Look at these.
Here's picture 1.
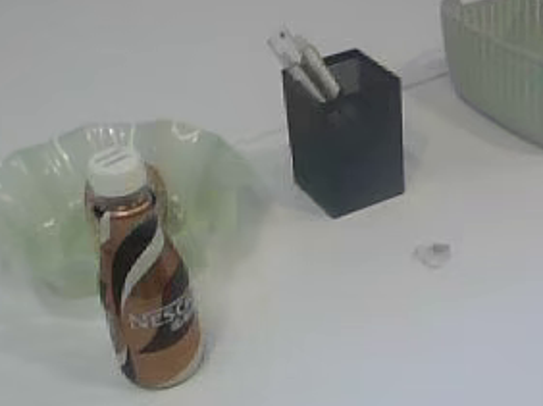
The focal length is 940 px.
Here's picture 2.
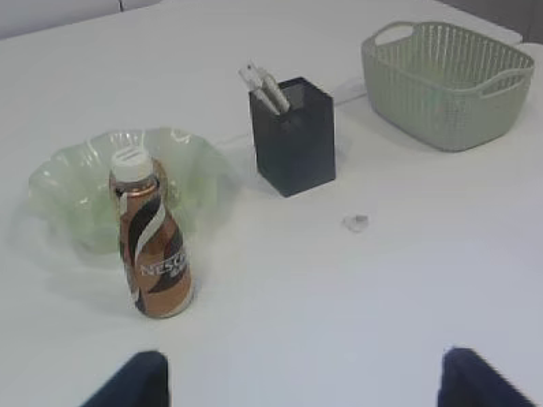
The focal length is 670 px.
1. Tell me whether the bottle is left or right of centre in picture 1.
Left.
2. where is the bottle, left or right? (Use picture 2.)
Left.
